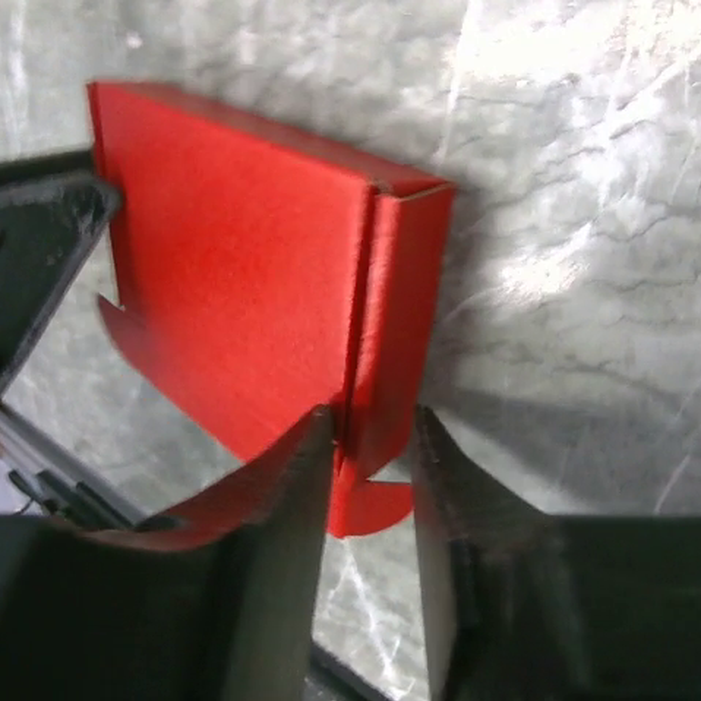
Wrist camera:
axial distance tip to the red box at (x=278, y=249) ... 1.1 in.
